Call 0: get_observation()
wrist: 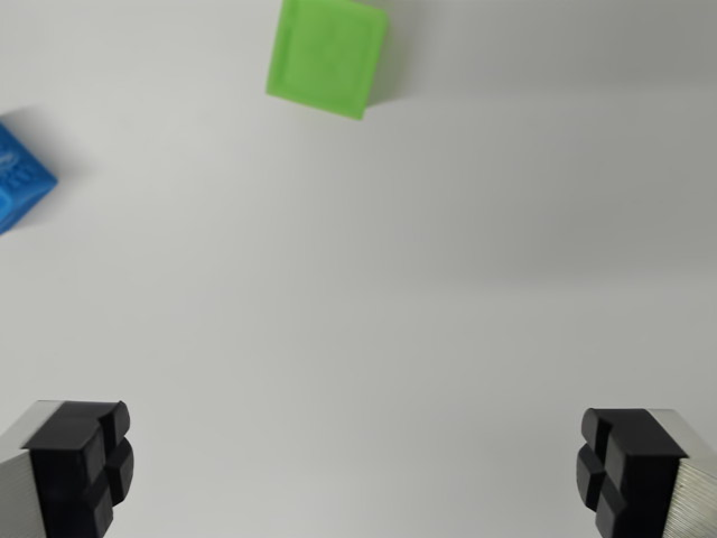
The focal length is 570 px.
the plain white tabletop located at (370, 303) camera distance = 40 cm
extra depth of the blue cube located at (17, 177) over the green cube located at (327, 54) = 4 cm
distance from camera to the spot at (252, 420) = 43 cm
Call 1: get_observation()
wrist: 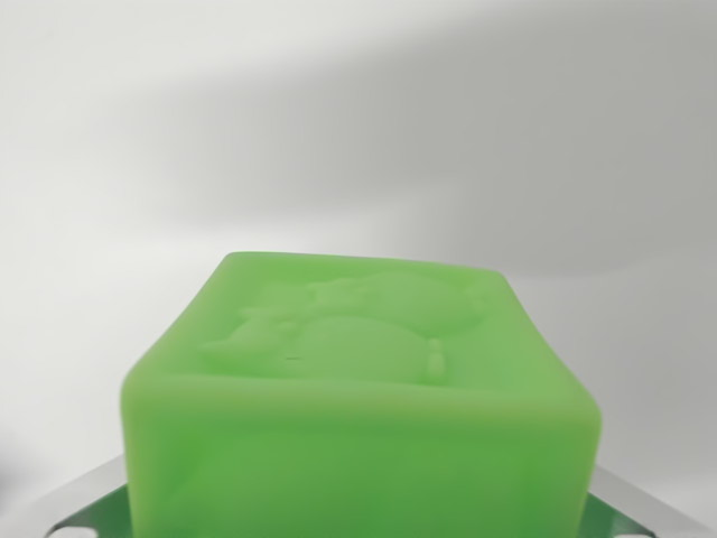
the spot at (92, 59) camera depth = 18 cm
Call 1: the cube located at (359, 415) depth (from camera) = 7 cm
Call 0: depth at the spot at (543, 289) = 39 cm
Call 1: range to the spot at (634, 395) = 21 cm
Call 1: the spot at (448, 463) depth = 7 cm
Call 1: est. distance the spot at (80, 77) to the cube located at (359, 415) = 16 cm
